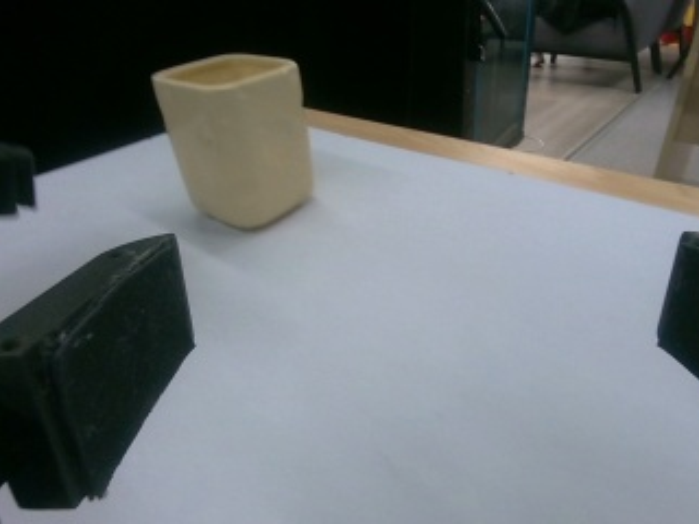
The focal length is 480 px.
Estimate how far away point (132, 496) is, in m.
0.20
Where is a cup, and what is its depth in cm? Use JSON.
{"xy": [228, 94], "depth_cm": 30.5}
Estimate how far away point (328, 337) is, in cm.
26.8
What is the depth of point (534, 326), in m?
0.27
